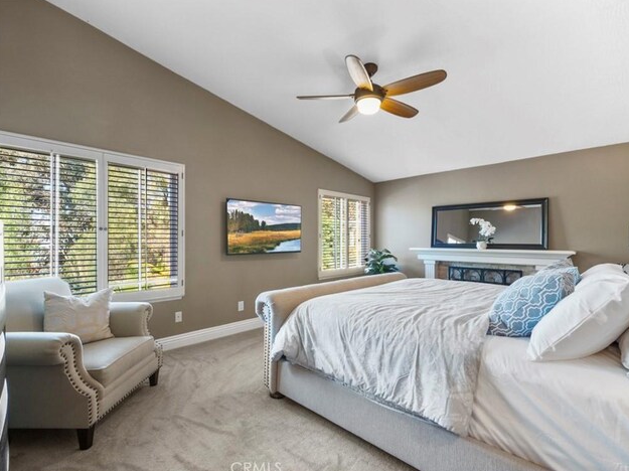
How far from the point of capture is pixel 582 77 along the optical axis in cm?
274

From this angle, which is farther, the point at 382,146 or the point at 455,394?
the point at 382,146

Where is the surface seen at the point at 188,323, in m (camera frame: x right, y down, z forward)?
(-1.44, 1.01, 3.54)

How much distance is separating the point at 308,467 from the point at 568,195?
4.41 metres

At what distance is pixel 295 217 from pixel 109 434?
127 inches

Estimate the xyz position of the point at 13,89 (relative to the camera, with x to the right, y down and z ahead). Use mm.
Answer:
(-2443, -1188, 2532)

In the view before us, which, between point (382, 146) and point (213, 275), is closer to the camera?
point (213, 275)

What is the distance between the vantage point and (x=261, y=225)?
4.19 metres

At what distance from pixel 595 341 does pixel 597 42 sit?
2.47m

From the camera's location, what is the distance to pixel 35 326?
2139 millimetres

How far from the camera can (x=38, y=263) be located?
262 cm

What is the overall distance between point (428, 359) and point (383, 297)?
32.3 inches

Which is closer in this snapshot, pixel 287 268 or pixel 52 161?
pixel 52 161

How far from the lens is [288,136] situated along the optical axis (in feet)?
15.1

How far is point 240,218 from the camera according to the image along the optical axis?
3.96 meters

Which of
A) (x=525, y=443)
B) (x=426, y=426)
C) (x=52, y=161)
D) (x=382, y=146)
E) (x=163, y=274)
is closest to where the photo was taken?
(x=525, y=443)

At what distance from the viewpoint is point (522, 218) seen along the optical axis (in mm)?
4329

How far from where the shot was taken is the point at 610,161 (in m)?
3.70

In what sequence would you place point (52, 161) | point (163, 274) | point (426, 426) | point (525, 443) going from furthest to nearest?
point (163, 274), point (52, 161), point (426, 426), point (525, 443)

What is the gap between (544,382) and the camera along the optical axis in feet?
3.93

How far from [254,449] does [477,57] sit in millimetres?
3415

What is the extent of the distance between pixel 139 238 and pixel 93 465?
6.73 feet

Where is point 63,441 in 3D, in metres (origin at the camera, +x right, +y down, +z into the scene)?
(-1.48, 1.22, 1.84)
